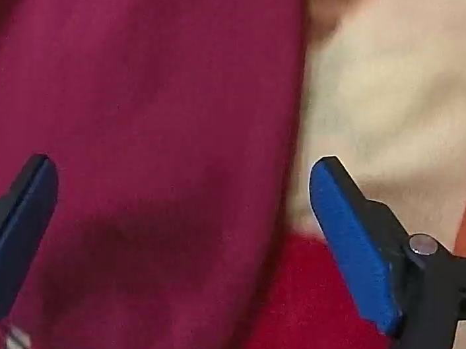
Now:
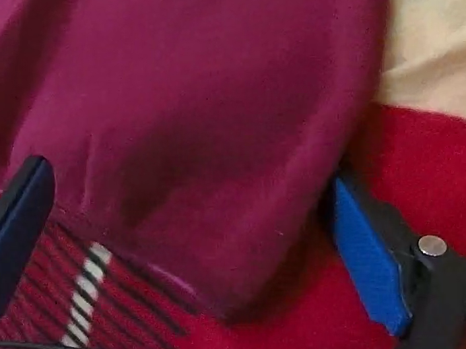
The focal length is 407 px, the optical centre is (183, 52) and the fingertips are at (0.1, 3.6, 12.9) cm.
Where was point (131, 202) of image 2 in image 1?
[47, 300]
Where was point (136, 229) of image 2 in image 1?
[56, 325]
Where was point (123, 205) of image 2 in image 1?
[40, 302]
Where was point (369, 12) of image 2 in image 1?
[277, 141]
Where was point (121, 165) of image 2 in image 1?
[42, 261]
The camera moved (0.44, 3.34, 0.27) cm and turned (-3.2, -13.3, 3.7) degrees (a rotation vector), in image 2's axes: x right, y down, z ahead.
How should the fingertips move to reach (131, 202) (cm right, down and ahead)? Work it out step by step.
In image 1: (47, 300)
Lens distortion: too large to triangulate
Depth: about 13.4 cm
Right of the camera: about -1.8 cm
Down from the camera: about 5.3 cm
Offset = (right, down, depth) - fingertips = (-1.8, 5.3, 13.4) - (0.1, 3.6, 12.9) = (-1.9, 1.7, 0.5) cm
Is that point where the fingertips would close? maybe
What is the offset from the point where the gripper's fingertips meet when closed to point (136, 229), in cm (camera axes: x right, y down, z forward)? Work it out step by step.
In image 1: (56, 325)
Lens distortion: too large to triangulate
Depth: about 13.0 cm
Right of the camera: about -1.6 cm
Down from the camera: about 6.1 cm
Offset = (right, down, depth) - fingertips = (-1.6, 6.1, 13.0) - (0.1, 3.6, 12.9) = (-1.7, 2.5, 0.1) cm
Is that point where the fingertips would close? no
